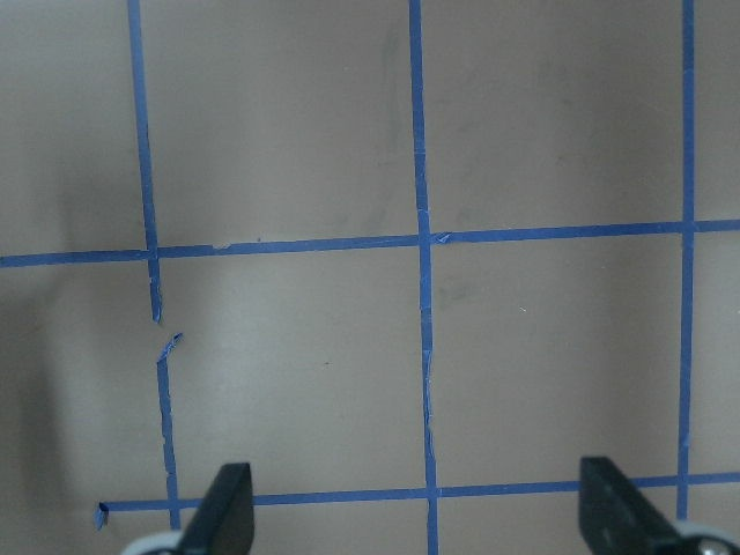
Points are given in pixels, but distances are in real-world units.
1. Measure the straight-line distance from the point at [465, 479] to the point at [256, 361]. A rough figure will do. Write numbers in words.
Twenty-two centimetres.
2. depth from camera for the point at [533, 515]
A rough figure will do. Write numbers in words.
Fifty-one centimetres.
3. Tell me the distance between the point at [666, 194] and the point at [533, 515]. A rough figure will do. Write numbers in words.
Thirty-two centimetres.
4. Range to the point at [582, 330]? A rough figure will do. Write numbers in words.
Forty-nine centimetres.
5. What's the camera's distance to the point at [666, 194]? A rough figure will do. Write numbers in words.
Forty-eight centimetres.
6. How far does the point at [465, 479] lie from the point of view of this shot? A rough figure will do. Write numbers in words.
Fifty centimetres.
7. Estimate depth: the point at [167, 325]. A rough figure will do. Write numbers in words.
Forty-nine centimetres.
